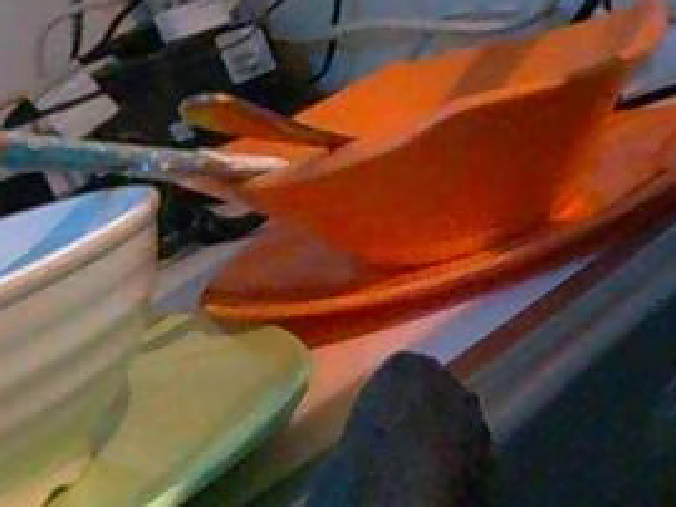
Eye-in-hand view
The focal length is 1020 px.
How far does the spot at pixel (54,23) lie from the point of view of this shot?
Roughly 33.3 inches
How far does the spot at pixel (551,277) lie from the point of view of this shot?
Roughly 12.6 inches
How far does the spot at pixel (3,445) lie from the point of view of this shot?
Roughly 9.9 inches
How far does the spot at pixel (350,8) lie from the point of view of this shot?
Roughly 27.4 inches
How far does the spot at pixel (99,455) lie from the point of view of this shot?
Roughly 11.8 inches
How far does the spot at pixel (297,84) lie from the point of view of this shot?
Roughly 28.6 inches
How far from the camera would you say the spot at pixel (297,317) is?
Roughly 14.2 inches
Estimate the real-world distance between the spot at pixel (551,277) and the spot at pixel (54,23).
Roughly 24.7 inches
